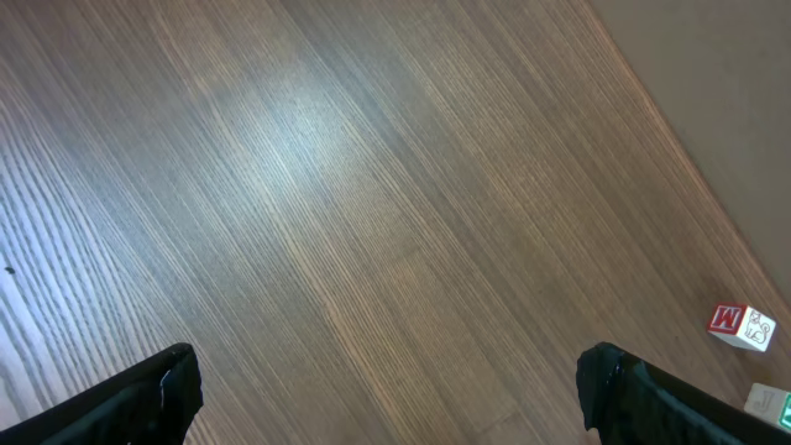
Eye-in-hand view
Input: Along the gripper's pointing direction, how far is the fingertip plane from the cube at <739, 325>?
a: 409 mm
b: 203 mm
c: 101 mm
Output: b
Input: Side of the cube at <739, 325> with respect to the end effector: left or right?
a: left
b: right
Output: b
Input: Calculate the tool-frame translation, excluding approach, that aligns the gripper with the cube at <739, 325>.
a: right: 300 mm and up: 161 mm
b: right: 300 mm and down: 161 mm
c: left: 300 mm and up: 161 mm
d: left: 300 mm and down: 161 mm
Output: b
